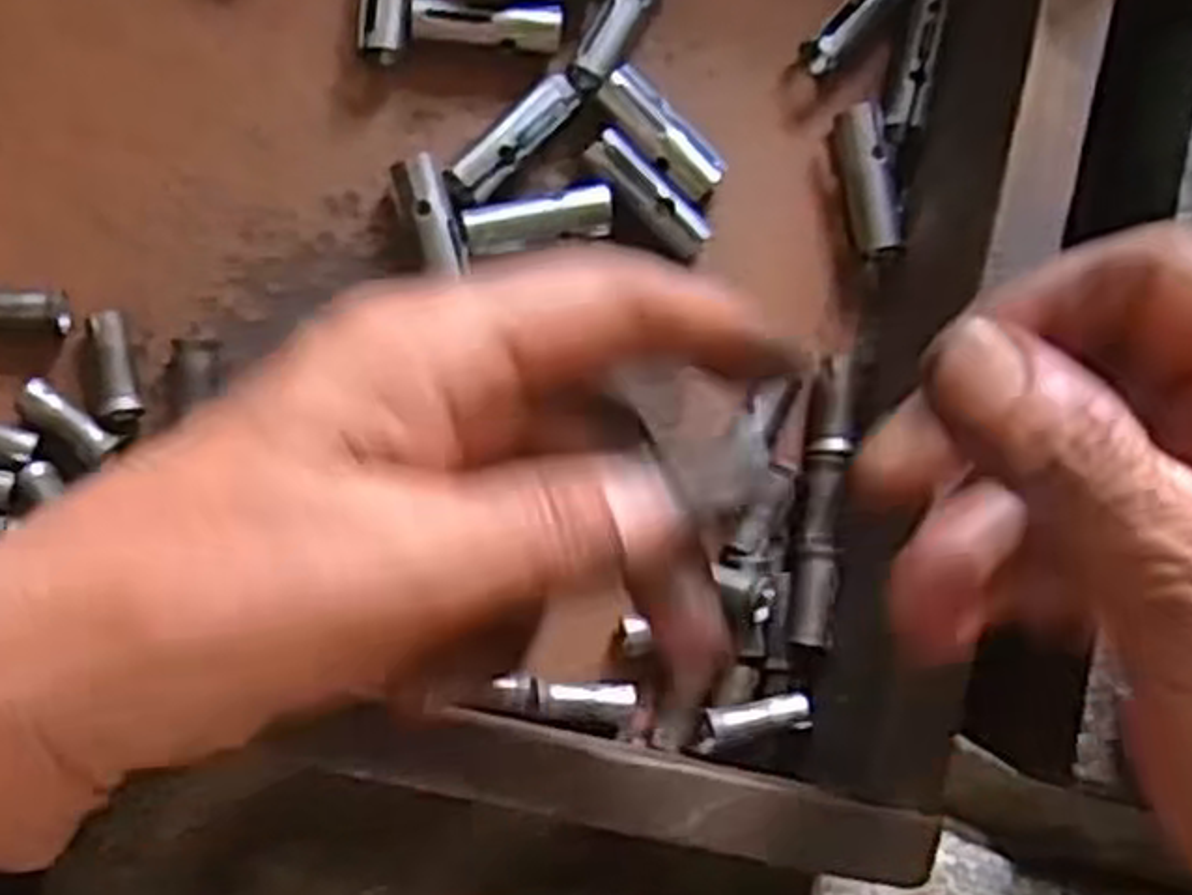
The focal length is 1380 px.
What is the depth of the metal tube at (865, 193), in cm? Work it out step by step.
Opposite edges: (850, 106), (881, 261)
Physical span ≈ 4.0 cm
Span in pixels = √((881 - 850)² + (261 - 106)²) = 158 px
Distance from the camera = focal length × physical span / span in pixels = 1380 × 4.0 / 158 = 34.9 cm
